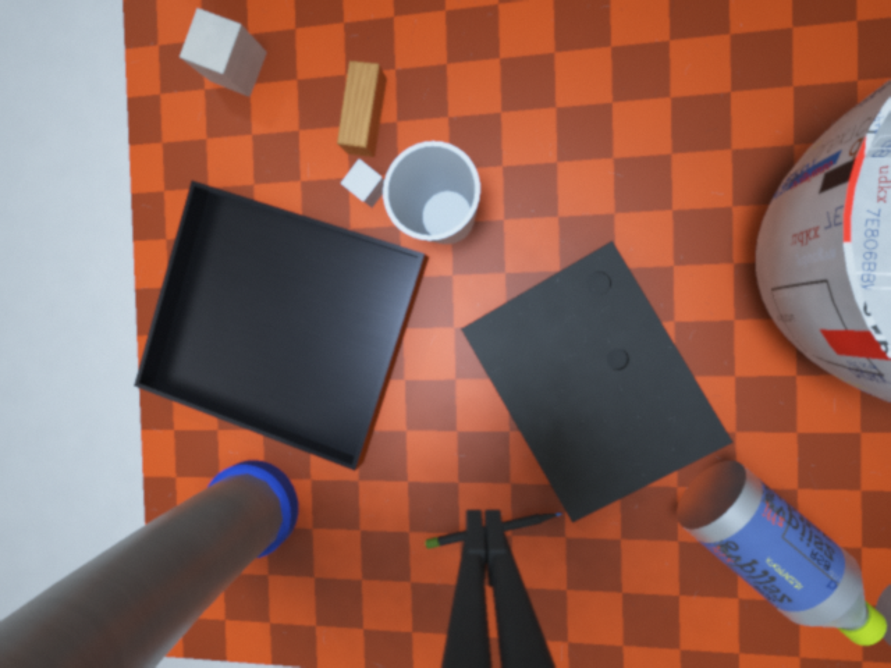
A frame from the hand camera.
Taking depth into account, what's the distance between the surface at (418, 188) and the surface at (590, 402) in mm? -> 235 mm
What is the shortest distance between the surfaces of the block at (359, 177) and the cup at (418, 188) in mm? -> 34 mm
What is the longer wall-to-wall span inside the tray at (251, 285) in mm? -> 222 mm
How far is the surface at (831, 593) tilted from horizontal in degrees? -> 5 deg
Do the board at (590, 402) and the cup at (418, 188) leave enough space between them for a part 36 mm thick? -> yes
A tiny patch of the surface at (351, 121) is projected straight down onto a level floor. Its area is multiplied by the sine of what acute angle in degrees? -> 90 deg
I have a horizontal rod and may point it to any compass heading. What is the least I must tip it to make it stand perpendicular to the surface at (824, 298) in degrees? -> 2 deg
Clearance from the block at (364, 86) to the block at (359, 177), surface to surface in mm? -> 10 mm
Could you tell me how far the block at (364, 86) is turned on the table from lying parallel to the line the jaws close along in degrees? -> 80 deg
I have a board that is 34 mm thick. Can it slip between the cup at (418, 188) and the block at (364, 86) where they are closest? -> yes
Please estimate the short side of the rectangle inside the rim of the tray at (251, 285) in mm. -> 194 mm
